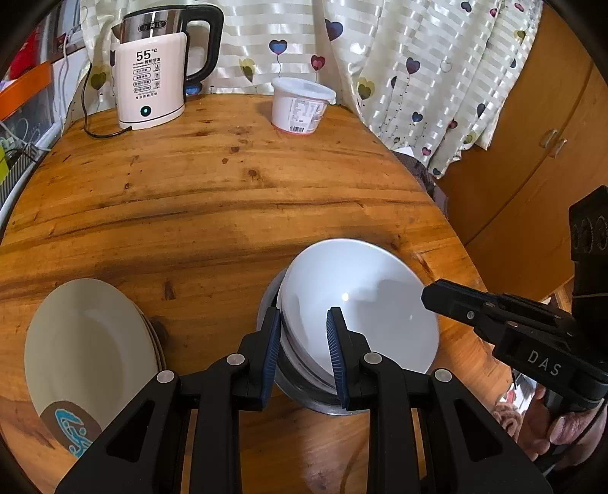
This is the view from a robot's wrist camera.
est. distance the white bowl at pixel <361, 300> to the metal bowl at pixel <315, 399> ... 8.1 cm.
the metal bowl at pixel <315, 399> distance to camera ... 12.7 cm.
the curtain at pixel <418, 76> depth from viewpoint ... 56.9 cm.
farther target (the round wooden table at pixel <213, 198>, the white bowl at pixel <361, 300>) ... The round wooden table.
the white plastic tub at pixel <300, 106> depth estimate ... 33.5 cm.
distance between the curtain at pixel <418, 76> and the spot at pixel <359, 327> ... 87.8 cm.
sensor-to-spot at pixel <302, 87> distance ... 33.1 cm.
